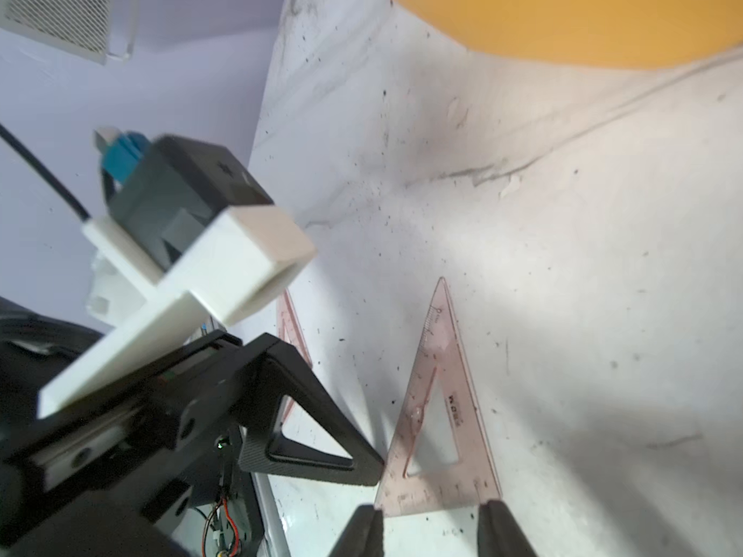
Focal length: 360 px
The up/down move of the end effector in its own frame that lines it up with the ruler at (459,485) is 35 millimeters down.
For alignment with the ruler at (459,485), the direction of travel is right.
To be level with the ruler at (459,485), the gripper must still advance 40 millimeters.
